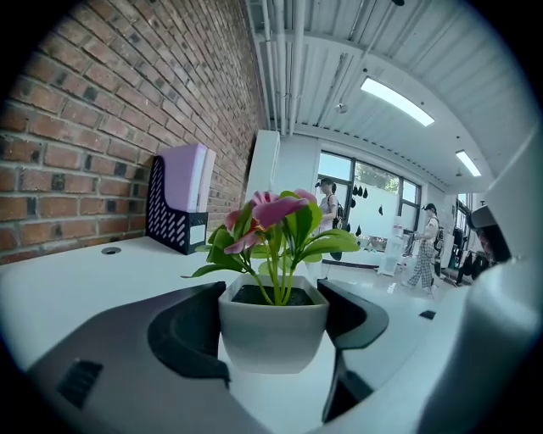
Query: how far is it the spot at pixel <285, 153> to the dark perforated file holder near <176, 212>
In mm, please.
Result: 2614mm
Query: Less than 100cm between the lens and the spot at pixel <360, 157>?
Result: no
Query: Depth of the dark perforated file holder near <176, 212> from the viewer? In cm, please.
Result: 33.0cm
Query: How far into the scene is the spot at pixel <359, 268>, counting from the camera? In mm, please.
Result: 2607mm
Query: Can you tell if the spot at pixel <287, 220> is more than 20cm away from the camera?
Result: no
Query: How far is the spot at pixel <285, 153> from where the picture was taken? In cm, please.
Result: 251.7cm
